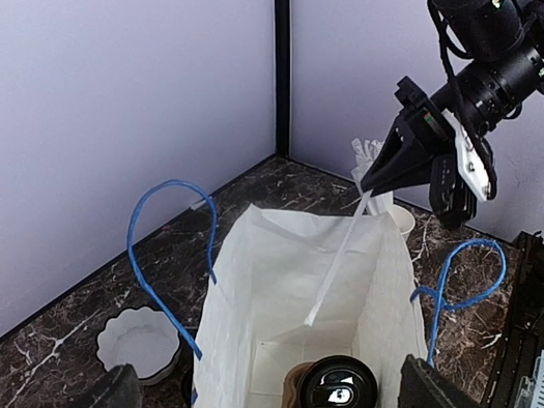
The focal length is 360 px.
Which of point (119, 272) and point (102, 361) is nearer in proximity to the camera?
point (102, 361)

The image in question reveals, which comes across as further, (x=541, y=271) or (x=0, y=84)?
(x=541, y=271)

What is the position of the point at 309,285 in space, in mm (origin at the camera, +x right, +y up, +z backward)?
(47, -103, -441)

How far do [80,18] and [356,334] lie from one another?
26.13 inches

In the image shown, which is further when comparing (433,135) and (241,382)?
(241,382)

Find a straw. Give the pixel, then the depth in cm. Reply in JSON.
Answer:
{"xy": [338, 263], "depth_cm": 40.6}

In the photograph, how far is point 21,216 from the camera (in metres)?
0.51

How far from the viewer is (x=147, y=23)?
58.1cm

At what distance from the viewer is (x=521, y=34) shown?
0.693ft

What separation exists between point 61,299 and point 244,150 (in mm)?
598

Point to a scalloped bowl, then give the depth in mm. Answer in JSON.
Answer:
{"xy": [138, 341], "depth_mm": 520}

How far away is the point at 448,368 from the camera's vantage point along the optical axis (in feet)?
1.57

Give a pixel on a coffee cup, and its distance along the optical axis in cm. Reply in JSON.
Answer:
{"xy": [338, 390], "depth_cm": 33.2}

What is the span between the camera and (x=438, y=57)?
684 millimetres

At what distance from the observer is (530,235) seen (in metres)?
0.72

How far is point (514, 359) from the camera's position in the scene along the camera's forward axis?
0.47m

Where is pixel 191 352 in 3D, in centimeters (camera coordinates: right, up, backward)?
(-12.7, -23.6, -52.1)

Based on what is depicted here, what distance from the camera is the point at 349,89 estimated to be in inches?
34.33

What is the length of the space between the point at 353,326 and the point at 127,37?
0.62m

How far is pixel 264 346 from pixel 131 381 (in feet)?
1.55
